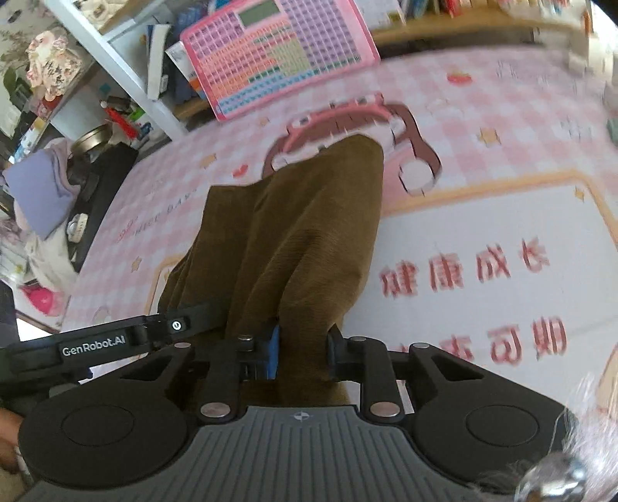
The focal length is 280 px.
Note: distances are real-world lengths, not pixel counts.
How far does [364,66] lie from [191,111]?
1.227 ft

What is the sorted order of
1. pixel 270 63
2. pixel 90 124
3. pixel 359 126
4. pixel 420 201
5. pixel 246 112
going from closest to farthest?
pixel 420 201
pixel 359 126
pixel 270 63
pixel 246 112
pixel 90 124

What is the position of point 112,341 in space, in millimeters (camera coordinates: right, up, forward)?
(-88, -39, 111)

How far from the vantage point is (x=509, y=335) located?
0.494 ft

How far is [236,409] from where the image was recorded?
0.06 metres

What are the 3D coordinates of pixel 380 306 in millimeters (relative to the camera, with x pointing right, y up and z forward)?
(60, -36, 205)

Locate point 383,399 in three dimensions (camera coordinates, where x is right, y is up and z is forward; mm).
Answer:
(20, -33, 60)

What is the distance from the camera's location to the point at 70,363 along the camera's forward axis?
94 millimetres

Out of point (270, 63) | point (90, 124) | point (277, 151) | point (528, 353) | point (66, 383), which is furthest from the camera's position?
point (90, 124)

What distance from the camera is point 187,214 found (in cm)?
38.5

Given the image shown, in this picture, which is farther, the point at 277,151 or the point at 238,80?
the point at 238,80

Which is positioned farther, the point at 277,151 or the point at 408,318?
the point at 277,151

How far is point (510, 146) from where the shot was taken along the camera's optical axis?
21.3 cm

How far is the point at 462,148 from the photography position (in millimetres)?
238

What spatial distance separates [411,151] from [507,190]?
107mm

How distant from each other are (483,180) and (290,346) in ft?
0.72

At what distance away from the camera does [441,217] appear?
21.6 centimetres

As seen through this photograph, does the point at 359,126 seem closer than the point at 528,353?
No

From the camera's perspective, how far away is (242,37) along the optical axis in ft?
1.28

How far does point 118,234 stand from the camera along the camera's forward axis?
47.9 centimetres

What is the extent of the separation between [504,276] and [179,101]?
0.71 metres

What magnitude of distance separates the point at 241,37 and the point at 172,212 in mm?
330

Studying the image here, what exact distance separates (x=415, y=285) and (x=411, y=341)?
0.04 m
